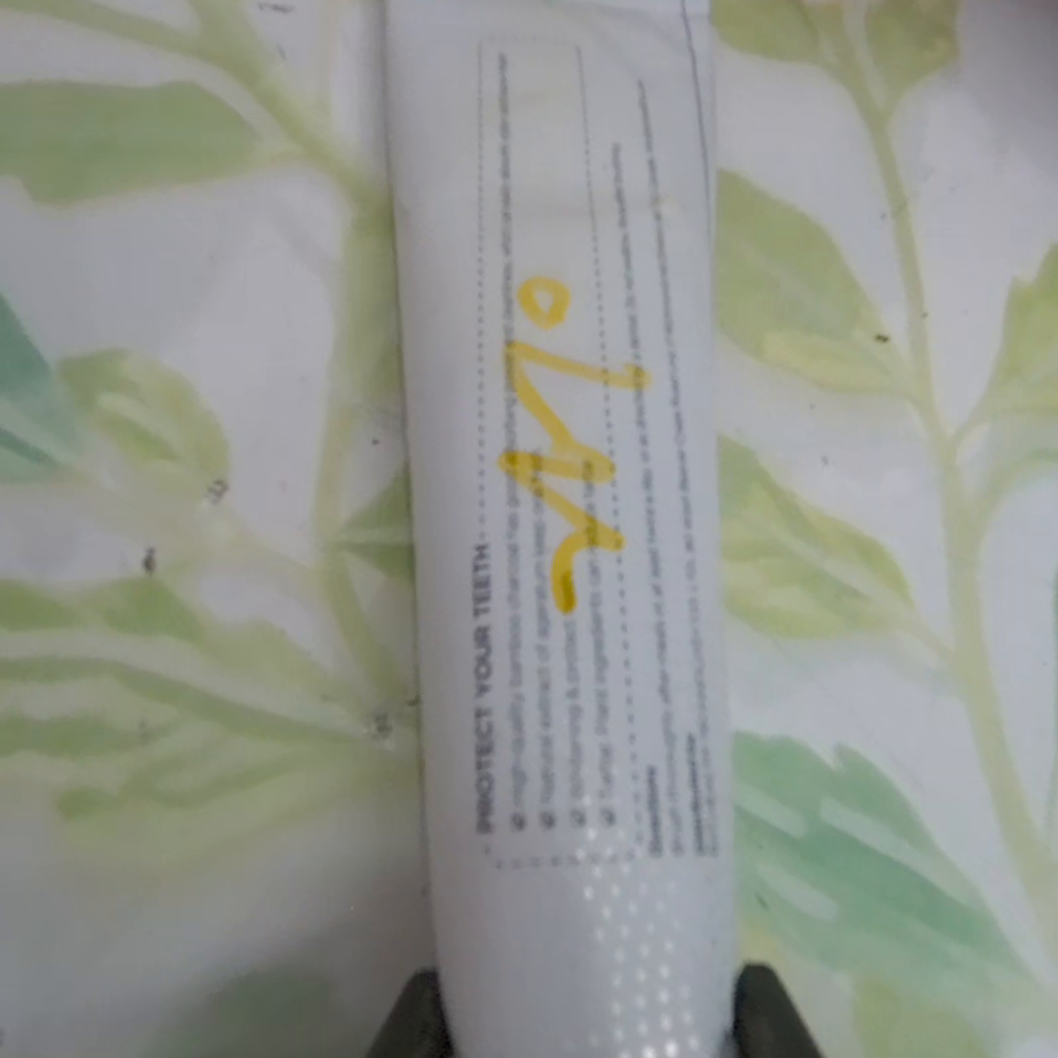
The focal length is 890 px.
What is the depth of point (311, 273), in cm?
11.7
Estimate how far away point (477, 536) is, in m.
0.103
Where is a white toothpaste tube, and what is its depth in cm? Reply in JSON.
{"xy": [552, 72], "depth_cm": 13.0}
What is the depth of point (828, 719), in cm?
11.4
